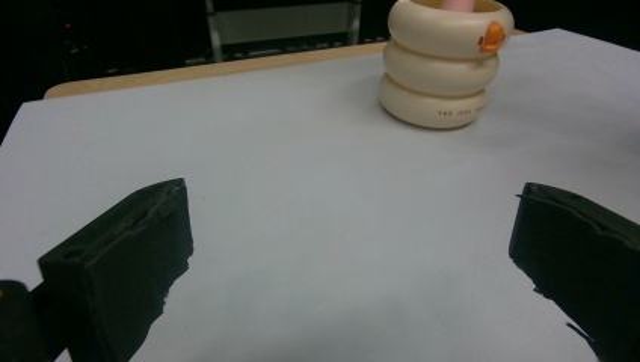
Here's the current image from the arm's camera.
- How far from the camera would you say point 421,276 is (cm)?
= 18.4
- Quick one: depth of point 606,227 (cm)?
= 6.5
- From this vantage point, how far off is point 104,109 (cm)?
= 32.0
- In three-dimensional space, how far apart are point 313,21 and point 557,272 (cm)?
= 187.4
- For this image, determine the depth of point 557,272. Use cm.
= 7.5
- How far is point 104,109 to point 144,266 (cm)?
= 31.8
